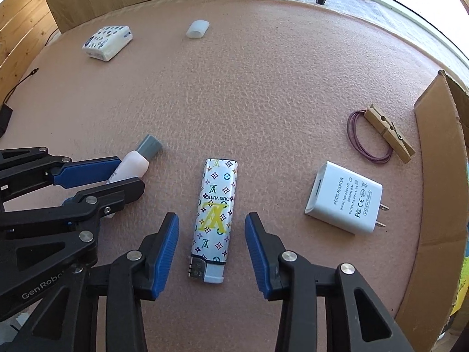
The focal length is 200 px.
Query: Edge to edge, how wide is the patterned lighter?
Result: Approximately 2.2 centimeters
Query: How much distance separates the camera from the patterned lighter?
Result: Approximately 12.2 centimeters
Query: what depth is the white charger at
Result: Approximately 10.0 centimeters
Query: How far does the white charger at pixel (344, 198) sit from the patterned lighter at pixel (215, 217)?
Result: Approximately 8.2 centimeters
